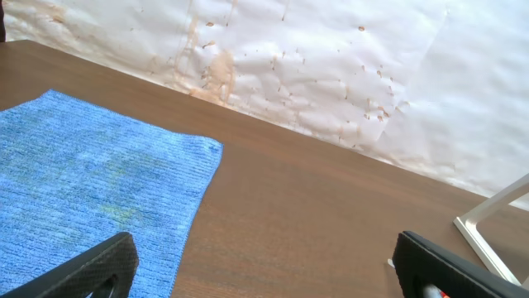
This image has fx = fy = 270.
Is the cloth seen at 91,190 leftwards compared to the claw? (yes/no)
Yes.
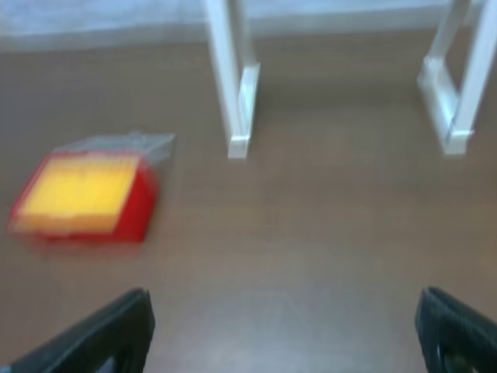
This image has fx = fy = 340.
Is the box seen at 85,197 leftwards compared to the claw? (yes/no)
Yes.
